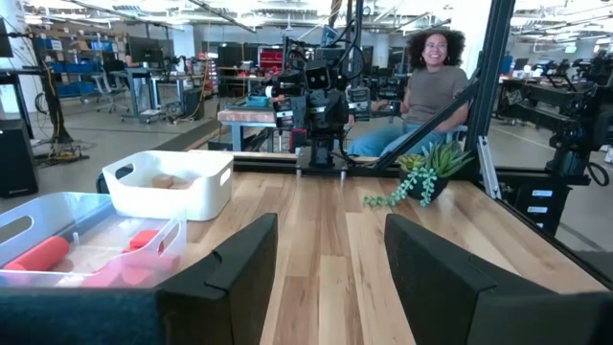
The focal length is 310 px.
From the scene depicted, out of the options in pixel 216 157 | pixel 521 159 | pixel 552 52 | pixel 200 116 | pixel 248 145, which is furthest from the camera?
pixel 200 116

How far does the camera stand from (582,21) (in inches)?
148.71

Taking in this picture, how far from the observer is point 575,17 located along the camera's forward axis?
379.4cm

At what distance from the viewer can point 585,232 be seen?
7.296ft

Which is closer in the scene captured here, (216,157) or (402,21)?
(216,157)

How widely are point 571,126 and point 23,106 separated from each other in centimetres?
483.3

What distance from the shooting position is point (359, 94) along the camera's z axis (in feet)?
1.964

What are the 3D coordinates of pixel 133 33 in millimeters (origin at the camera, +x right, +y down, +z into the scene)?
(-2613, -2127, 4588)

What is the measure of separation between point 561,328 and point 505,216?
0.616m

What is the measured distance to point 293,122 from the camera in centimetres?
69.6

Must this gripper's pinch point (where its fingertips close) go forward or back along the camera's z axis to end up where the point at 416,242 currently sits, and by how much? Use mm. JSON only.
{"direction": "back", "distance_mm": 26}

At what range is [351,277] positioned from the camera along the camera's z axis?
1.268 feet

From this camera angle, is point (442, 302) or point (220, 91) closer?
point (442, 302)

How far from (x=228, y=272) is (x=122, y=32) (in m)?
5.683

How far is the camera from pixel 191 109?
4.894 m

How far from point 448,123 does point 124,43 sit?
526.4 cm

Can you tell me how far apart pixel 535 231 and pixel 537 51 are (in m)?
4.683

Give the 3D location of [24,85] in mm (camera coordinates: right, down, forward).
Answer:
(-3289, -1039, 3556)

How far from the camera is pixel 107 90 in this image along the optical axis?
493.0 cm

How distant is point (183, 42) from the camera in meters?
4.602

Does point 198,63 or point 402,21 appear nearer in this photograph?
point 402,21

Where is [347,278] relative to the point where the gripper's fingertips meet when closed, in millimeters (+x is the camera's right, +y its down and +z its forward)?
(38, 108, 275)

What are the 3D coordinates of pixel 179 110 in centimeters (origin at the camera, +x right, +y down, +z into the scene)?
(-207.5, -104.3, 497.4)

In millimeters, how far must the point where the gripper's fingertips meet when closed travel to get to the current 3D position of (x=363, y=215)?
455

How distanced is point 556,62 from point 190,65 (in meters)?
5.031

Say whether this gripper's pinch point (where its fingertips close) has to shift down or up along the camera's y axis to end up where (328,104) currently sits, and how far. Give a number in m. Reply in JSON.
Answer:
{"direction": "up", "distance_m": 0.167}

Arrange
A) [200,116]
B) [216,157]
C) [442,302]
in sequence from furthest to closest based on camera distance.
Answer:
[200,116] > [216,157] > [442,302]
